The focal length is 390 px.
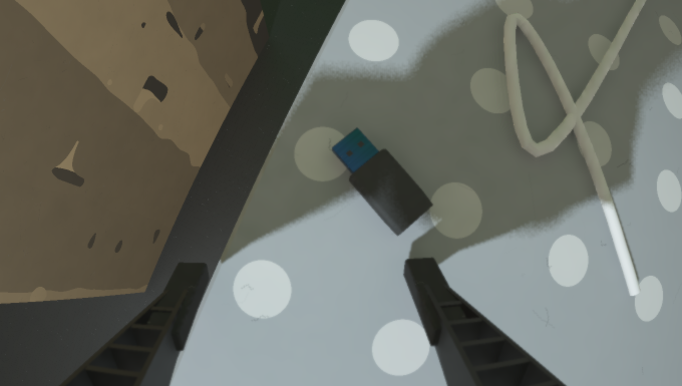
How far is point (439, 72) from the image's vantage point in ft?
0.49

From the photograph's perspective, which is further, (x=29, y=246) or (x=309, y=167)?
(x=29, y=246)

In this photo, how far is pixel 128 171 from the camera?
2.087 feet

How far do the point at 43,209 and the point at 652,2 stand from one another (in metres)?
0.69

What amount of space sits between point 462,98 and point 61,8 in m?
0.45

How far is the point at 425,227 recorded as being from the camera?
0.453ft

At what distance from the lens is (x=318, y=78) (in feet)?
0.48

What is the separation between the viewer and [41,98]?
1.209 ft

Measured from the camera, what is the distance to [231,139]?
38.06 inches

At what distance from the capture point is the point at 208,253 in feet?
2.99

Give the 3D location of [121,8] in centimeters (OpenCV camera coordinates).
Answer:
(-30.0, -25.7, 44.0)

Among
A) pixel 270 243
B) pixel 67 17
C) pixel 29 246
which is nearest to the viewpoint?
pixel 270 243

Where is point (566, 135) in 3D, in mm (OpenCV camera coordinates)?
(93, -23, 142)

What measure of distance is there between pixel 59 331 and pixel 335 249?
1.12 m

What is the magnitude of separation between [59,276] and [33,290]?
0.06 m

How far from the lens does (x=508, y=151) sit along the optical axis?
5.69 inches
